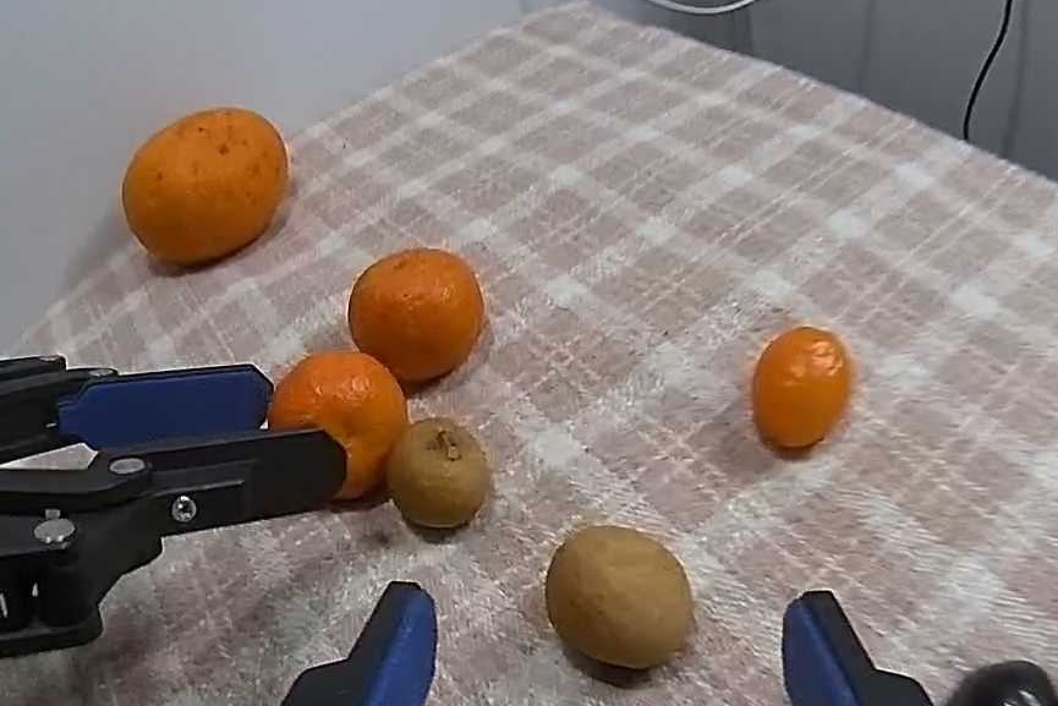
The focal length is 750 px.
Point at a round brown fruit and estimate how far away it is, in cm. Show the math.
Pixel: (619, 613)
Edge pixels: (544, 601), (692, 601)
Span in pixels = 692 - 544 = 148 px
True span ≈ 2.9 cm
Depth = focal length × true span / span in pixels = 750 × 2.9 / 148 = 14.7 cm
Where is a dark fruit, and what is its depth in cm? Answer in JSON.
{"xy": [1014, 705], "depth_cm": 11.0}
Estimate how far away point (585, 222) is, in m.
0.25
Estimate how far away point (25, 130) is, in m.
0.25
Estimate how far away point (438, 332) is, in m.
0.20
